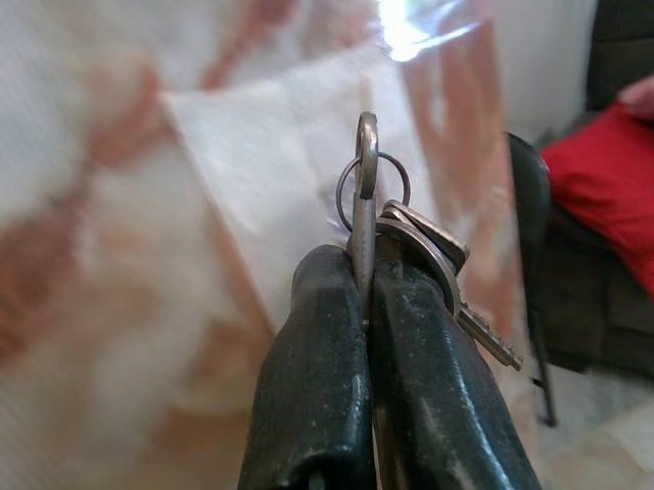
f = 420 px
Prompt: The spot at (581, 213) is less than 0.3 m from camera, true?
(a) No
(b) Yes
Response: (a) No

Prompt: In this photo, does the spot at (631, 103) lie less than 0.38 m from the point the shot was taken from?
(a) Yes
(b) No
Response: (b) No

Prompt: Give an estimate of the distance between the spot at (631, 103) and the spot at (138, 440).
(a) 0.64 m
(b) 1.10 m
(c) 0.22 m
(d) 0.37 m
Response: (b) 1.10 m

Prompt: Looking at this photo, what's the depth of the spot at (68, 48)?
(a) 0.07 m
(b) 0.21 m
(c) 0.13 m
Response: (a) 0.07 m

Prompt: Depth estimate for the spot at (138, 440), please.
(a) 0.09 m
(b) 0.19 m
Response: (a) 0.09 m

Prompt: What's the camera's distance to the spot at (162, 175)?
(a) 0.04 m
(b) 0.09 m
Response: (b) 0.09 m

Prompt: How far is the spot at (68, 48) away from the spot at (154, 134) in meters? A rough figure will do.
Response: 0.02 m

Prompt: Where along the depth axis is the spot at (110, 176), counting from the camera?
(a) 0.06 m
(b) 0.03 m
(c) 0.08 m
(d) 0.04 m
Response: (c) 0.08 m

